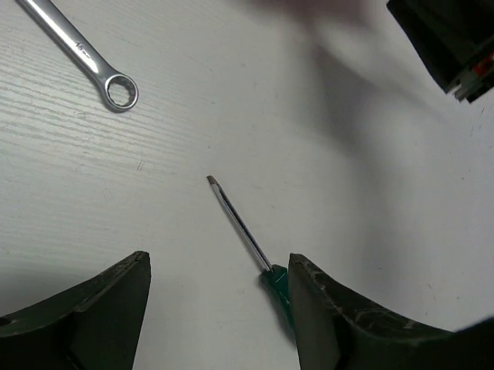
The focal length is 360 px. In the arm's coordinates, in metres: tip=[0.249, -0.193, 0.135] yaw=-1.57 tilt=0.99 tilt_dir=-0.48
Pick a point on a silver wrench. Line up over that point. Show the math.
Silver wrench: pixel (85, 56)
Spot straight below the gripper: (124, 236)
Gap right in the picture ≈ -0.027 m
Gap up in the picture ≈ 0.117 m
Picture right, in the arm's axes = (cos(yaw), sin(yaw)) = (cos(-1.57), sin(-1.57)) = (0.001, -1.000)
Picture up, in the arm's axes = (-sin(yaw), cos(yaw)) = (1.000, 0.001)
Move = gap right × picture right + gap up × picture up = -0.027 × (0.001, -1.000) + 0.117 × (1.000, 0.001) = (0.117, 0.027) m
Goal = tip + move = (0.249, -0.193) + (0.117, 0.027) = (0.366, -0.166) m
Length of the move = √(0.117² + 0.027²) = 0.120 m
Lined up before moving (within 0.02 m)? 0.120 ≥ 0.02, so no
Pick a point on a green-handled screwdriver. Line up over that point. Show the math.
Green-handled screwdriver: pixel (243, 228)
Spot straight below the gripper: (124, 236)
Gap right in the picture ≈ 0.098 m
Gap up in the picture ≈ 0.003 m
Picture right, in the arm's axes = (cos(yaw), sin(yaw)) = (cos(-1.57), sin(-1.57)) = (0.001, -1.000)
Picture up, in the arm's axes = (-sin(yaw), cos(yaw)) = (1.000, 0.001)
Move = gap right × picture right + gap up × picture up = 0.098 × (0.001, -1.000) + 0.003 × (1.000, 0.001) = (0.003, -0.098) m
Goal = tip + move = (0.249, -0.193) + (0.003, -0.098) = (0.252, -0.291) m
Length of the move = √(0.003² + (-0.098)²) = 0.098 m
Lined up before moving (within 0.02 m)? 0.098 ≥ 0.02, so no
